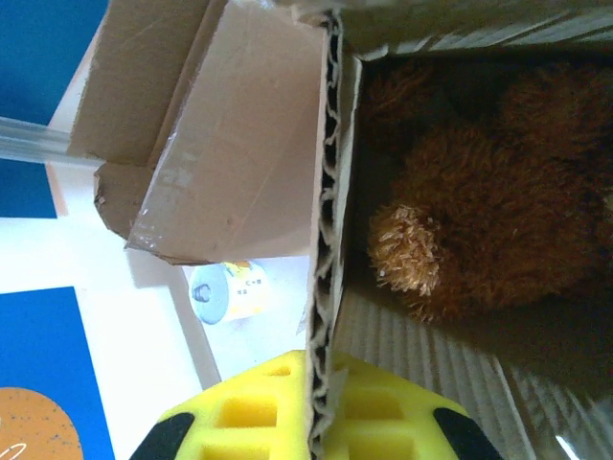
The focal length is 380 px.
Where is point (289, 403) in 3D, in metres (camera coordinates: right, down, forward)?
(-0.003, 0.031, 0.066)

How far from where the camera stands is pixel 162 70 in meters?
0.260

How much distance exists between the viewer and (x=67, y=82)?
522 millimetres

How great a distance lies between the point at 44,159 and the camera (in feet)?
1.854

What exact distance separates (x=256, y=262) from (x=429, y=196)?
0.318m

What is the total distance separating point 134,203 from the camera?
0.265 m

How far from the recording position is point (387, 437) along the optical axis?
58mm

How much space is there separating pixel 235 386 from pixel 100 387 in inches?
19.09

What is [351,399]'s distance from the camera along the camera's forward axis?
7.1cm

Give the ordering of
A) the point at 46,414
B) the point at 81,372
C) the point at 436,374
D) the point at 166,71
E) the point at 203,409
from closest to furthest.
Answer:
1. the point at 203,409
2. the point at 436,374
3. the point at 166,71
4. the point at 46,414
5. the point at 81,372

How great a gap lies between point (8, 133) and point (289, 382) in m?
0.637

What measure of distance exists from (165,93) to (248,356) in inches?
13.26

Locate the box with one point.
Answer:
(238, 163)

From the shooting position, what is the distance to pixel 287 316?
444mm

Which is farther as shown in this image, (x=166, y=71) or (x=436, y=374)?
(x=166, y=71)

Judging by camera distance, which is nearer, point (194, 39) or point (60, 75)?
point (194, 39)

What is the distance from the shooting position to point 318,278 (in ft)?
0.193

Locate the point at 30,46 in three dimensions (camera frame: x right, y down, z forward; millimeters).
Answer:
(-339, -224, 457)
